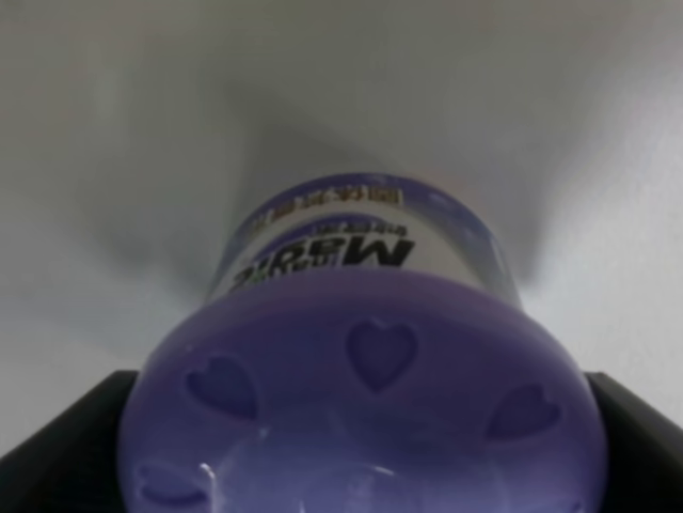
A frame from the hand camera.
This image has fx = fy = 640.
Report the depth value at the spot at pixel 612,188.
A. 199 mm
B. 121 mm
B. 121 mm
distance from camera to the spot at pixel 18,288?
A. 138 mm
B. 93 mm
A. 138 mm
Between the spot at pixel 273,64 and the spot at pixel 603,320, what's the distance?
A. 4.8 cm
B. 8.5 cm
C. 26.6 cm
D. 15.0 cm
B. 8.5 cm
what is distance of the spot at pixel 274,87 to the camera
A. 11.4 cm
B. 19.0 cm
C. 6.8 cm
A. 11.4 cm
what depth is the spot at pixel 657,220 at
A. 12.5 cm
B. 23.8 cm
A. 12.5 cm
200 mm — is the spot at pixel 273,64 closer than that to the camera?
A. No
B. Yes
B. Yes
